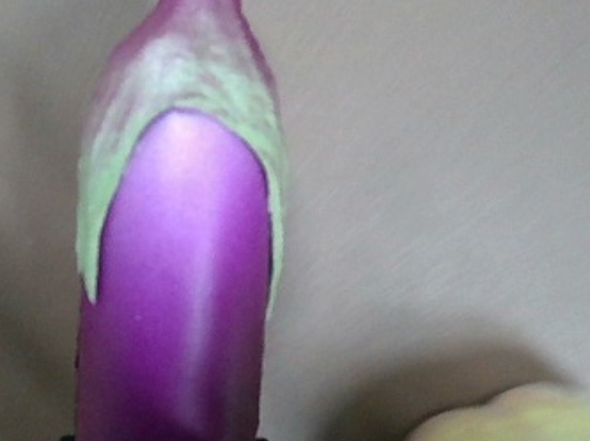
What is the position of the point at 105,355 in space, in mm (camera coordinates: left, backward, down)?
(31, -109, 22)

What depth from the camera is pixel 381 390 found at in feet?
0.609

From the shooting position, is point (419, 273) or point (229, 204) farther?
point (419, 273)

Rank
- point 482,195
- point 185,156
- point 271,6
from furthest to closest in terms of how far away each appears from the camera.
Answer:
1. point 482,195
2. point 271,6
3. point 185,156

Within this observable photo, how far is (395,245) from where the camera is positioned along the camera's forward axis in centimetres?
17.8

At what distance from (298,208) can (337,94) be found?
0.094 ft

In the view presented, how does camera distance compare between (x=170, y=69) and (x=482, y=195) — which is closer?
(x=170, y=69)

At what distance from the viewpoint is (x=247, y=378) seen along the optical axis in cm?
11.5

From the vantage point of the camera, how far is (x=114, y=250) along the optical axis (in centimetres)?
10.4

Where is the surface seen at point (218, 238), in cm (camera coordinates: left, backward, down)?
(1.2, -10.4, 0.3)

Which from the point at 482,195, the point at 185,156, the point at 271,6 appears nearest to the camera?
the point at 185,156

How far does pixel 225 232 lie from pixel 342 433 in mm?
101

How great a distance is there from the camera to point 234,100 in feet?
0.340

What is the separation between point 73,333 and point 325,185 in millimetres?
71

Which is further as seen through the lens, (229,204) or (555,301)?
(555,301)

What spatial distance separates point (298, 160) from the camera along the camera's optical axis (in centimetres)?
16.7

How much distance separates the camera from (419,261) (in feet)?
0.592

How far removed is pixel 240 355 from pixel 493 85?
101 millimetres

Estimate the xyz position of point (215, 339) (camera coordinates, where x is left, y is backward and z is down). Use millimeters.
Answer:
(13, -108, 19)

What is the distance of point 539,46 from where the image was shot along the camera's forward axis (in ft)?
0.578

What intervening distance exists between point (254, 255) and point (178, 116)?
2.5 cm

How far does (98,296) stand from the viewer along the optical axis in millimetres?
107

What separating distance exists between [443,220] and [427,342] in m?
0.033
